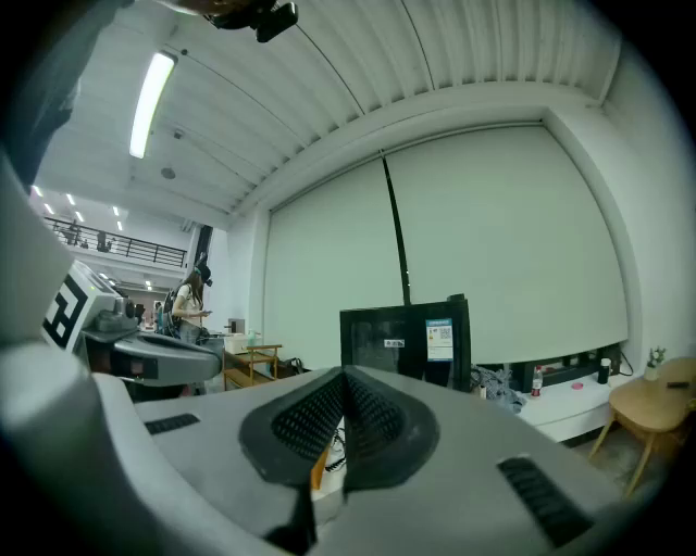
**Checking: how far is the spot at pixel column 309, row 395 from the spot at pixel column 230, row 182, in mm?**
I'd say 2767 millimeters.

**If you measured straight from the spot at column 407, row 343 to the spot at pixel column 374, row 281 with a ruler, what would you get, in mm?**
approx 869 millimeters

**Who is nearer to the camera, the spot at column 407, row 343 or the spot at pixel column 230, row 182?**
It's the spot at column 407, row 343.

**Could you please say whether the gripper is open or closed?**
It is closed

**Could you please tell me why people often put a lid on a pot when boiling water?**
A lid keeps the heat in, so the water boils faster.

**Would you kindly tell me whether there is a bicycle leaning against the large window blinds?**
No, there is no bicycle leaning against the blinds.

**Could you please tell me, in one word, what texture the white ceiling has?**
Ridged

